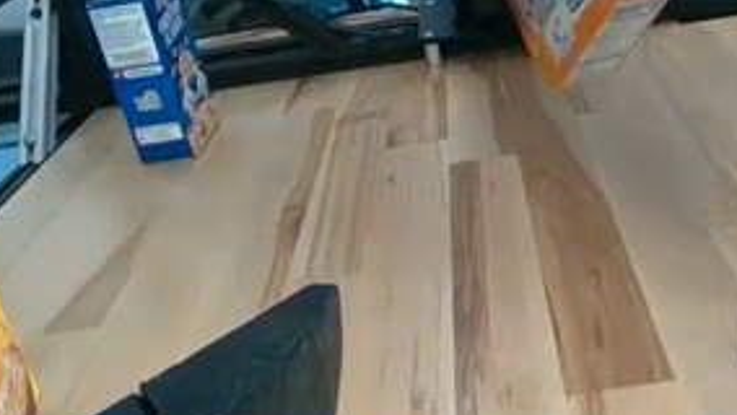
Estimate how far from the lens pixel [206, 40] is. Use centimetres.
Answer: 83.5 cm
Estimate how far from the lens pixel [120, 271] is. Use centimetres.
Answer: 50.6 cm
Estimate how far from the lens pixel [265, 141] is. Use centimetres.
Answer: 63.9 cm
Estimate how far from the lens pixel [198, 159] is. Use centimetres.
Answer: 63.3 cm
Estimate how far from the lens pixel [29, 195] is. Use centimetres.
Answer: 63.6 cm
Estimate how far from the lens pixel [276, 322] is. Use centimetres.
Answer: 9.5 cm
